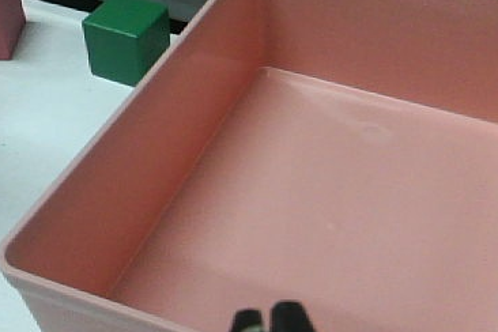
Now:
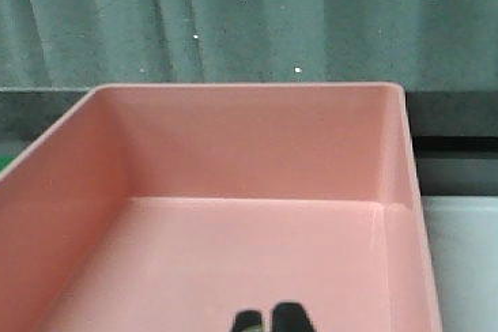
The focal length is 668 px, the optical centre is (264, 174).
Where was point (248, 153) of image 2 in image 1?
[396, 51]
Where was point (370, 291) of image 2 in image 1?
[489, 240]
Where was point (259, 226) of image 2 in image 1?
[389, 132]
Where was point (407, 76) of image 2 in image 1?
out of view
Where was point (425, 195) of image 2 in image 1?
out of view
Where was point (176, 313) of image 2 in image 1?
[295, 219]
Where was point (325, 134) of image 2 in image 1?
[486, 51]
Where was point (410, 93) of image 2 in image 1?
out of view
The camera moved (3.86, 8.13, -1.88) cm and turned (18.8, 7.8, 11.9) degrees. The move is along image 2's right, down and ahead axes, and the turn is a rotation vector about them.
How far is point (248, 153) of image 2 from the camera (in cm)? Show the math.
Match in image 1: (396, 51)
Lens distortion: small
Corrected for the turn = (396, 51) rotated by (-18.8, -7.8, -11.9) degrees = (298, 257)
Disparity in y = 257 - 153 = 104 px
Pixels from centre = 257 - 174 = 83 px
Depth = (focal length × move down - pixels from centre × move ahead) / disparity = (668 × 8.13 - 83 × (-1.88)) / 104 = (5430.84 - (-156.04)) / 104 = 5586.88 / 104 = 53.7 cm
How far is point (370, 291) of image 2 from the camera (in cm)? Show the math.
Match in image 1: (489, 240)
Lens distortion: small
Corrected for the turn = (489, 240) rotated by (-18.8, -7.8, -11.9) degrees = (437, 426)
Disparity in y = 426 - 291 = 135 px
Pixels from centre = 426 - 174 = 252 px
Depth = (focal length × move down - pixels from centre × move ahead) / disparity = (668 × 8.13 - 252 × (-1.88)) / 135 = (5430.84 - (-473.76)) / 135 = 5904.6 / 135 = 43.7 cm
